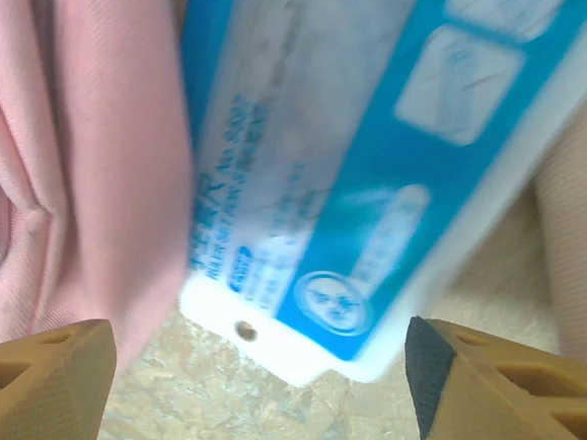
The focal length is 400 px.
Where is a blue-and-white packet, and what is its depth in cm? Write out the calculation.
Pixel: (344, 157)
Edges: (196, 169), (533, 169)
Span in pixels = 533 - 196 = 337 px
Actual span ≈ 8.5 cm
Distance from the camera = focal length × actual span / span in pixels = 400 × 8.5 / 337 = 10.1 cm
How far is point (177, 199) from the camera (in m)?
0.12
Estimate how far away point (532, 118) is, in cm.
8.3
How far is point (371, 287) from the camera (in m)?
0.11
